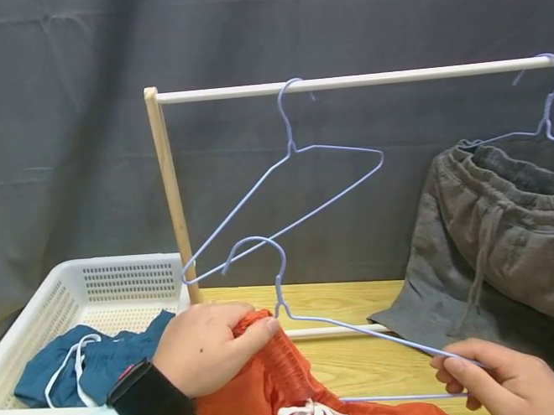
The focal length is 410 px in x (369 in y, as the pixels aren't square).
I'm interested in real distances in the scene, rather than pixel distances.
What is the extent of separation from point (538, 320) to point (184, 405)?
0.543m

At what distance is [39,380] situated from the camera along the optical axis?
54.3cm

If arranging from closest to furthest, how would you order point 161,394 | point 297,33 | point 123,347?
point 161,394 < point 123,347 < point 297,33

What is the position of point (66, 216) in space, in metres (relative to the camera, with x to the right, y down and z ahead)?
(-0.393, 0.020, 0.727)

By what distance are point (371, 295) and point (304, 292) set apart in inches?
4.70

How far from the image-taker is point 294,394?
41.8cm

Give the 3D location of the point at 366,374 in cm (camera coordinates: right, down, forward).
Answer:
(12.6, 26.8, 62.3)

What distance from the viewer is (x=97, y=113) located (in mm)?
640

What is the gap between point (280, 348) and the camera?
41.4cm

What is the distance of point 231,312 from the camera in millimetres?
402

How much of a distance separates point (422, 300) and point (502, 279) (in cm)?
17.7

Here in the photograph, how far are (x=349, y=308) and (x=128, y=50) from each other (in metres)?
0.607

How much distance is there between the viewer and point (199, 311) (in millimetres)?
399

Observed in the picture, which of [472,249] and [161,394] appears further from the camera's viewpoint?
[472,249]

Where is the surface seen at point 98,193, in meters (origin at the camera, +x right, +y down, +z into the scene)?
(-0.325, -0.028, 0.712)

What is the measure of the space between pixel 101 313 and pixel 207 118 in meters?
0.458

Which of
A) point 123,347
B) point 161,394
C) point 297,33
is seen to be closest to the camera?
point 161,394

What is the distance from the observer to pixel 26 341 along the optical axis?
59.2 centimetres

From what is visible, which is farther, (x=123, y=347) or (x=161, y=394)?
(x=123, y=347)

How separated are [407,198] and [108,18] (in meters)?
0.582

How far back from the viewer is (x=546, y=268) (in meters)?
0.520

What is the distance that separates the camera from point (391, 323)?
0.672 meters
